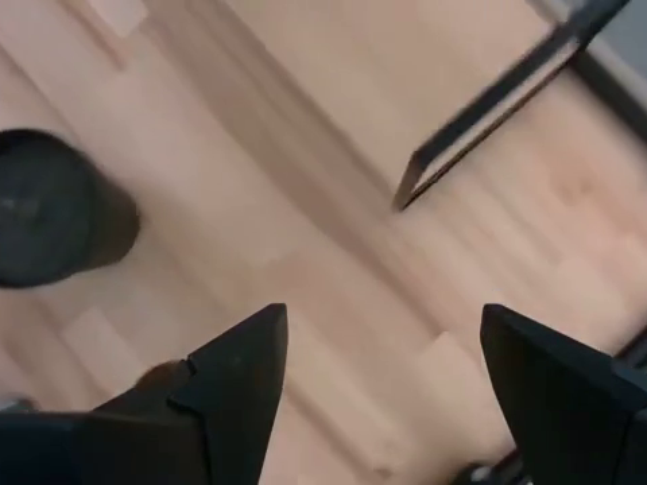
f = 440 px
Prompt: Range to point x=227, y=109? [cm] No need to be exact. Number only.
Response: 43

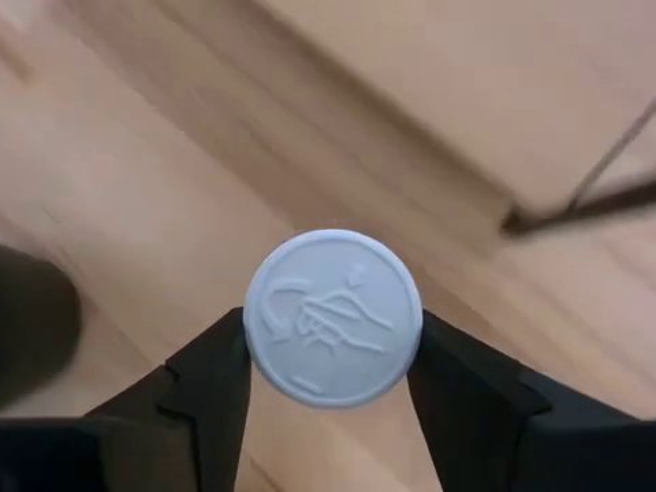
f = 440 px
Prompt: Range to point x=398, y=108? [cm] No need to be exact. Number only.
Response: 21

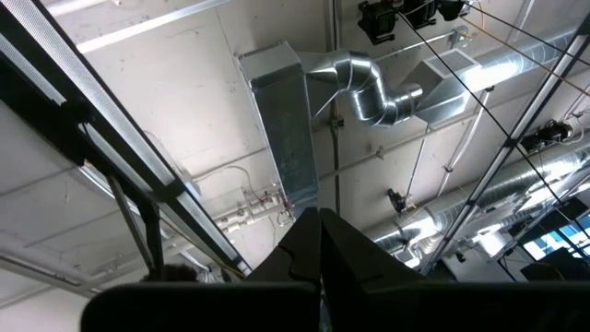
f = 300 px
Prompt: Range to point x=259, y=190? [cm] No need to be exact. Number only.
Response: 232

